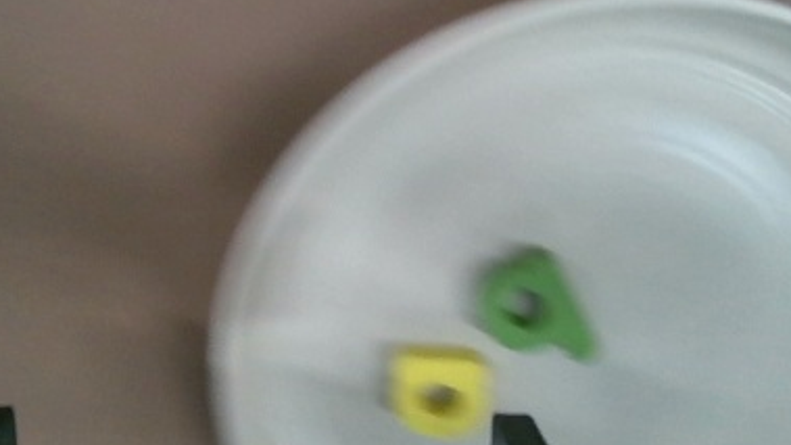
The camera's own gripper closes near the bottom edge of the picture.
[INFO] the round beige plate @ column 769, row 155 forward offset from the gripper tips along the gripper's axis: 0.044 metres
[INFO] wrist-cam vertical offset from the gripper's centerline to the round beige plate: up 0.050 metres
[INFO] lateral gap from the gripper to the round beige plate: right 0.126 metres
